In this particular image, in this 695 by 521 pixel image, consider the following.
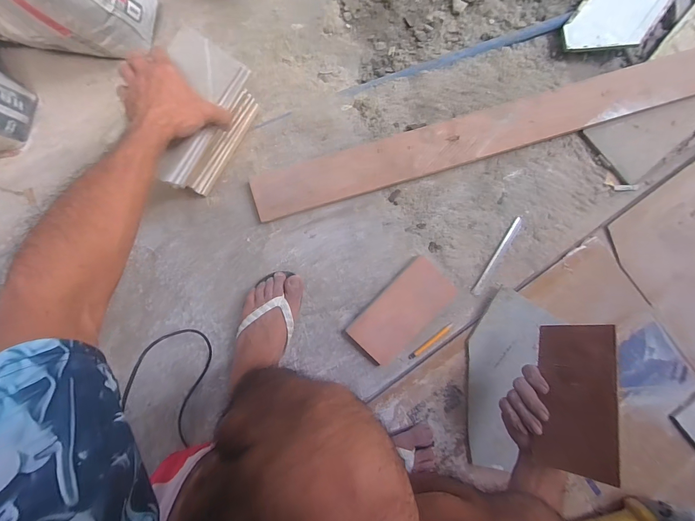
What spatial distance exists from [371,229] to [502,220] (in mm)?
262

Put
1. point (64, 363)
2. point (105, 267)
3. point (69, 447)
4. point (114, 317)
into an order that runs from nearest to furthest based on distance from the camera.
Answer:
point (69, 447) → point (64, 363) → point (105, 267) → point (114, 317)

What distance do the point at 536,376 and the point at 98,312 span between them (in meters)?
0.565

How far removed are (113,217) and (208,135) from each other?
0.234m

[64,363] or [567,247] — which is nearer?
[64,363]

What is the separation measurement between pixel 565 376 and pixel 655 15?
705mm

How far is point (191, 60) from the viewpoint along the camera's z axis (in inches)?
18.37

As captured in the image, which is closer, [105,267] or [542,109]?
[105,267]

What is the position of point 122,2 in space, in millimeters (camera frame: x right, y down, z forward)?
(-380, -437, 559)

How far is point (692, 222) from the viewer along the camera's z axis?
0.641 meters

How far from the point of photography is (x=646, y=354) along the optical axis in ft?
2.070

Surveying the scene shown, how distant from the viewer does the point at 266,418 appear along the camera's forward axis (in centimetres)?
25.3

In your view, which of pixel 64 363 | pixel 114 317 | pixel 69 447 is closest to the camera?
pixel 69 447

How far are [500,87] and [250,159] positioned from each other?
512 millimetres

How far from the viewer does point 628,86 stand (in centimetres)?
62.6

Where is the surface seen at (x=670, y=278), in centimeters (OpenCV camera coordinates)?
(62.9, 3.5, 64.3)

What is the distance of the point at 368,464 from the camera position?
0.196 metres

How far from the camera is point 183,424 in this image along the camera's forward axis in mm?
619

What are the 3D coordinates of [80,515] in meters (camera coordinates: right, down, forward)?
(-0.132, 0.126, 0.163)

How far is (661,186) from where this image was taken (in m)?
0.640

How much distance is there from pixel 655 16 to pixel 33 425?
1042 millimetres

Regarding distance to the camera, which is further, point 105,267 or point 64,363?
point 105,267

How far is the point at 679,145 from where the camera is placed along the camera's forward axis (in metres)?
0.667
